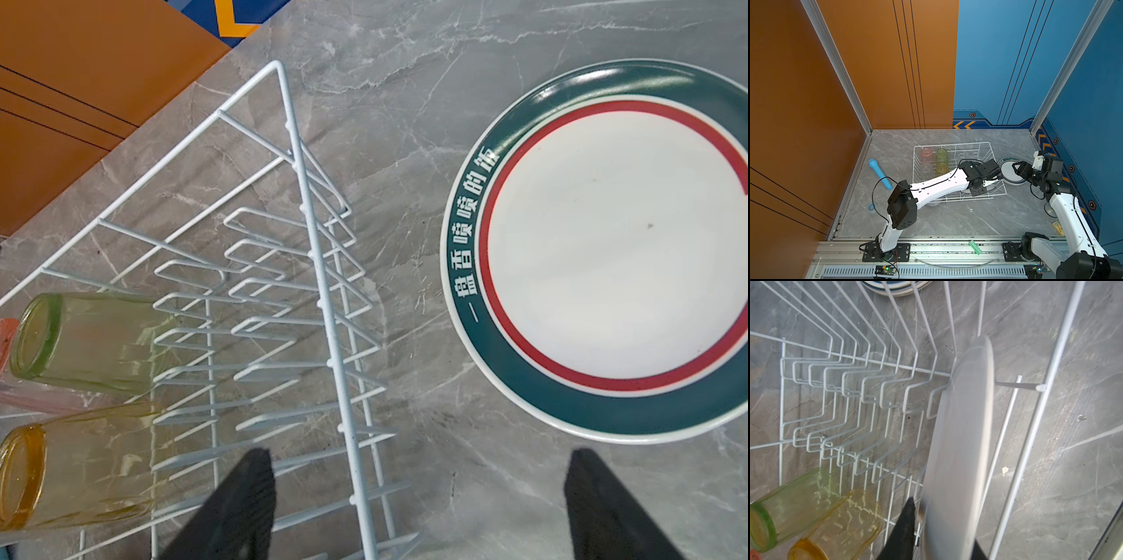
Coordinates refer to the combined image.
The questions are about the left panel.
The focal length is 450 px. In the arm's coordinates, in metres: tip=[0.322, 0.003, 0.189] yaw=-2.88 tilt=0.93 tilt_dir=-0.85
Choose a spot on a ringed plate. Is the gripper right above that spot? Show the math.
Ringed plate: at (633, 244)
Spot straight below the gripper: (576, 422)
Gap right in the picture ≈ 0.035 m
Gap up in the picture ≈ 0.080 m
Picture right, in the arm's axes = (cos(yaw), sin(yaw)) = (cos(-2.88), sin(-2.88)) = (-0.966, -0.259)
Picture up, in the arm's axes = (-sin(yaw), cos(yaw)) = (0.259, -0.966)
Move = gap right · picture right + gap up · picture up = 0.035 · (-0.966, -0.259) + 0.080 · (0.259, -0.966) = (-0.013, -0.086) m
Goal = tip + move = (0.322, 0.003) + (-0.013, -0.086) = (0.309, -0.083) m
Distance to move = √((-0.013)² + (-0.086)²) = 0.087 m
Lined up (within 0.02 m)? 0.087 ≥ 0.02, so no
